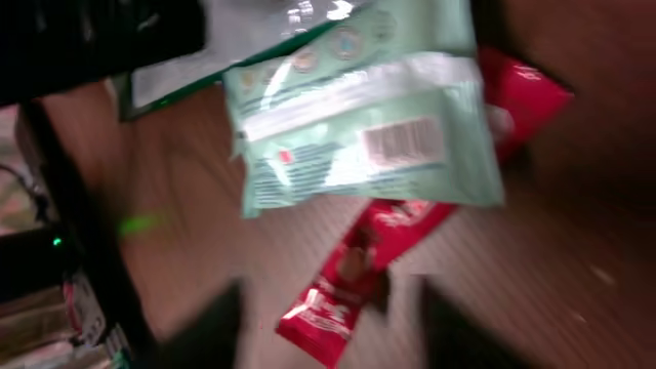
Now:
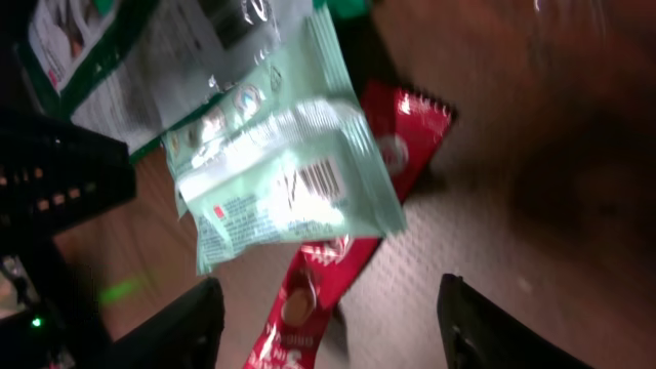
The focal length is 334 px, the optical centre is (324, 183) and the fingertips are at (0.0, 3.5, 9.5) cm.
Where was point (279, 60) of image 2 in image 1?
[394, 5]
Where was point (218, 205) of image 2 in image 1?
[286, 149]
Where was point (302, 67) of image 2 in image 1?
[419, 16]
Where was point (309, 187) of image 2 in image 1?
[402, 143]
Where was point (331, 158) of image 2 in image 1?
[434, 117]
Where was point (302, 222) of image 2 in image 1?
[386, 178]
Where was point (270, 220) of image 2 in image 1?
[348, 171]
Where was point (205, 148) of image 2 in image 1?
[284, 88]
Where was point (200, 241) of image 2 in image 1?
[252, 184]
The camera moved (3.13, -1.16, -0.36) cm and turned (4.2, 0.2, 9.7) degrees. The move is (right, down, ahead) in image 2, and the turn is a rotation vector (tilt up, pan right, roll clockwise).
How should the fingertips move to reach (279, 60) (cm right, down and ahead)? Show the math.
Match in image 1: (394, 5)
Lens distortion: small
Corrected for the turn = (394, 5) rotated by (-4.2, -0.2, -9.7) degrees = (362, 27)
Shift in x = 362 - 279 = 83 px
Pixels from centre = 362 - 324 = 38 px
Depth = (focal length · move right - pixels from centre · move ahead) / shift = (334 · 3.13 - 38 · (-0.36)) / 83 = (1045.42 - (-13.68)) / 83 = 1059.1 / 83 = 12.8 cm
Right of the camera = (x - centre x) · depth / focal length = (279 - 324) · 12.8 / 334 = -1.7 cm
Down from the camera = (y - centre y) · depth / focal length = (60 - 183) · 12.8 / 334 = -4.7 cm
Offset = (right, down, depth) - fingertips = (-1.7, -4.7, 12.8) - (0.0, 3.5, 9.5) = (-1.7, -8.2, 3.3) cm
Between the fingers? no
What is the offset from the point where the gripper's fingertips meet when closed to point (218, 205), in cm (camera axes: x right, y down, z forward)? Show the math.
Match in image 1: (286, 149)
Lens distortion: small
Corrected for the turn = (286, 149) rotated by (-4.2, -0.2, -9.7) degrees = (282, 180)
Shift in x = 282 - 218 = 64 px
Pixels from centre = 282 - 324 = -42 px
Depth = (focal length · move right - pixels from centre · move ahead) / shift = (334 · 3.13 - (-42) · (-0.36)) / 64 = (1045.42 - 15.12) / 64 = 1030.3 / 64 = 16.1 cm
Right of the camera = (x - centre x) · depth / focal length = (218 - 324) · 16.1 / 334 = -5.1 cm
Down from the camera = (y - centre y) · depth / focal length = (205 - 183) · 16.1 / 334 = 1.1 cm
Offset = (right, down, depth) - fingertips = (-5.1, 1.1, 16.1) - (0.0, 3.5, 9.5) = (-5.1, -2.4, 6.6) cm
Between the fingers? no
